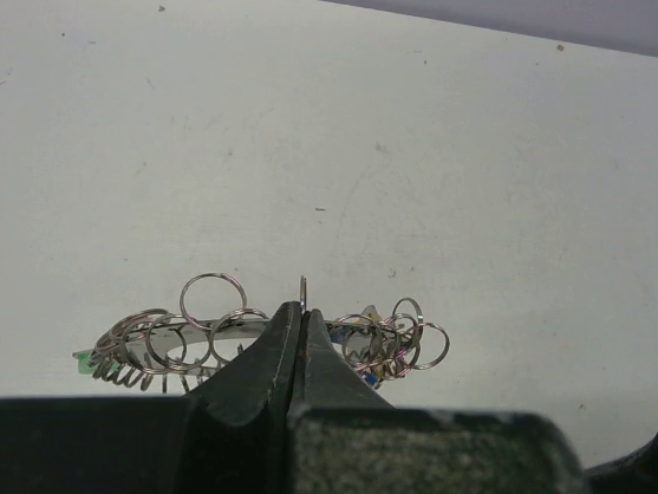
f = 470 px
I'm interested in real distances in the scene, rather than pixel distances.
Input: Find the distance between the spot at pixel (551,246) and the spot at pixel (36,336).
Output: The Euclidean distance from the spot at pixel (551,246) to the spot at pixel (36,336) measures 23.5 in.
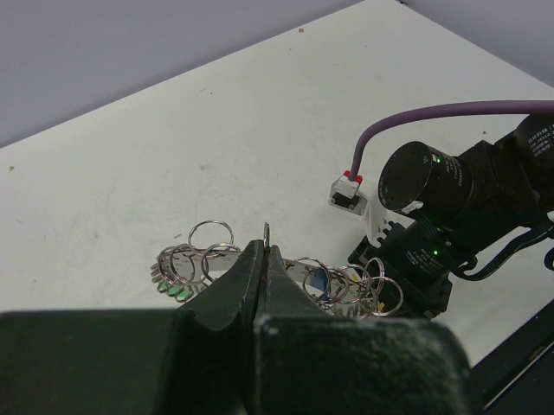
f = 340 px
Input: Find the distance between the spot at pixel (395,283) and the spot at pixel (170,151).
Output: The Euclidean distance from the spot at pixel (395,283) to the spot at pixel (170,151) measures 16.8 in.
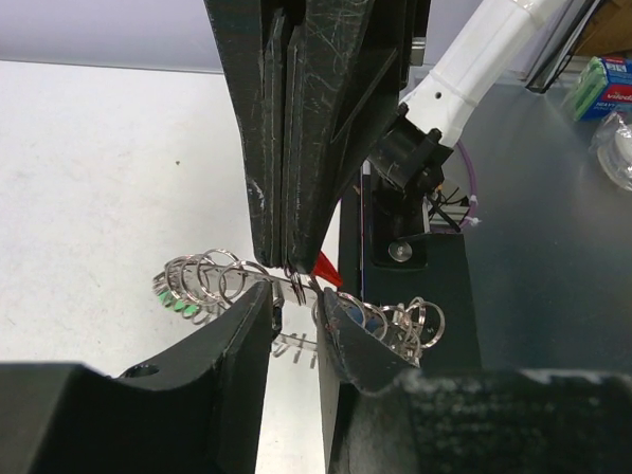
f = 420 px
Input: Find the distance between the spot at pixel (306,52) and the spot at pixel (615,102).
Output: The Euclidean distance from the spot at pixel (306,52) to the spot at pixel (615,102) measures 28.1 in.
